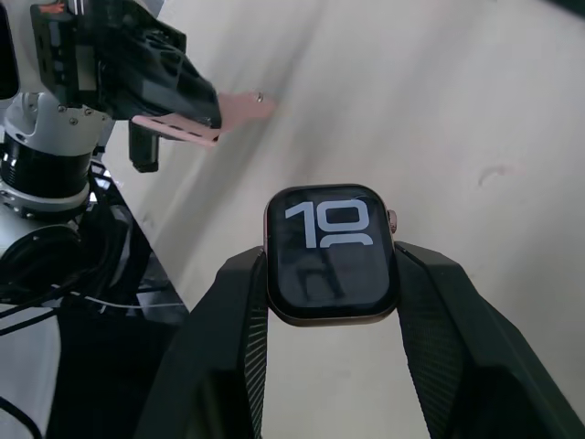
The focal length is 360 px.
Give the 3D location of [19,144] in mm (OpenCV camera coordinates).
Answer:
(-188, -51, 244)

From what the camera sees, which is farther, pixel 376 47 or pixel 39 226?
pixel 39 226

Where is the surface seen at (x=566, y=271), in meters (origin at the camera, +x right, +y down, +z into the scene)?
(0.091, 0.017, 0.120)

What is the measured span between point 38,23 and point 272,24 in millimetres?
209

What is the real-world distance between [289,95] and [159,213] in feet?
0.670

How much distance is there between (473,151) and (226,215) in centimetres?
18.8

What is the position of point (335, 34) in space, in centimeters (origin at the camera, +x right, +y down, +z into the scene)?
(2.9, -12.8, 24.7)

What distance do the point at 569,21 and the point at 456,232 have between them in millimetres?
93

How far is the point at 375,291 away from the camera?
0.288 feet

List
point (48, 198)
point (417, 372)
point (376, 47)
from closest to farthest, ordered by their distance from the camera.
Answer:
1. point (417, 372)
2. point (376, 47)
3. point (48, 198)

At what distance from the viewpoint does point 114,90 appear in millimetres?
158

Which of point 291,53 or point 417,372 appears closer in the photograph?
point 417,372

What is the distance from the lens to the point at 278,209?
0.330 ft

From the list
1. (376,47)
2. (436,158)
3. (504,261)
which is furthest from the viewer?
(376,47)

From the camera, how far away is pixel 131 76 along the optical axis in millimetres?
146

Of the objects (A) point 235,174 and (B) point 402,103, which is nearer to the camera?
(B) point 402,103

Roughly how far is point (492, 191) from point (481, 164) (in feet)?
0.045

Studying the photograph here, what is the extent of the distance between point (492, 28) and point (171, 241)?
0.300 meters

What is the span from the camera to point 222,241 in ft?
0.923

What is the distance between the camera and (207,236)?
0.300m

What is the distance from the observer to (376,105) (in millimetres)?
203

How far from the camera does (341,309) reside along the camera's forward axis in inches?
3.38

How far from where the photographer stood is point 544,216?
0.424 feet
